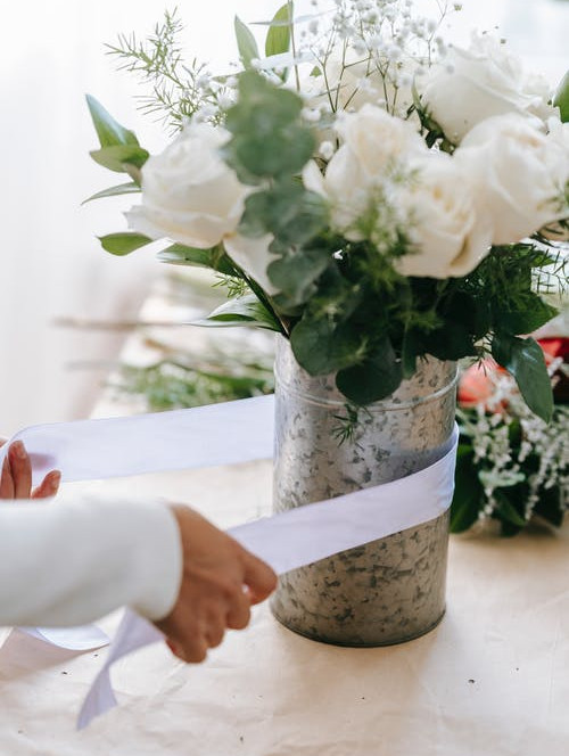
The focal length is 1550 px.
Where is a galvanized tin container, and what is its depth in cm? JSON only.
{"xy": [362, 461], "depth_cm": 101.0}
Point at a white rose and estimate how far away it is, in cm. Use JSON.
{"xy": [480, 88], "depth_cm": 92.5}
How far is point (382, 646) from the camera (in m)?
1.076
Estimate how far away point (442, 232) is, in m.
0.864
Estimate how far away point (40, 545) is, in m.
0.847
